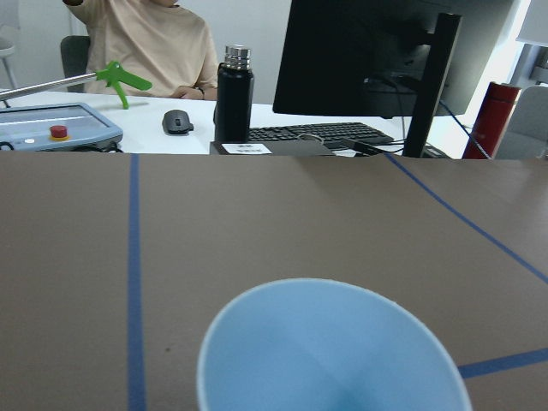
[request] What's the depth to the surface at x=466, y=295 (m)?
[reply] Approx. 0.365m.
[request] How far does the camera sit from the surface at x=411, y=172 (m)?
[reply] Approx. 0.629m.
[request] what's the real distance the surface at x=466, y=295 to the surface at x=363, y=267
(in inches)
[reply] Approx. 3.8in.
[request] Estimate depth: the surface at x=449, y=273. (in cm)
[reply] Approx. 39.4cm.
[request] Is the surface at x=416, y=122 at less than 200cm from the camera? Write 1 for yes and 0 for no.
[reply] 1
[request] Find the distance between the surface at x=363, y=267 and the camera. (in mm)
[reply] Approx. 382mm.
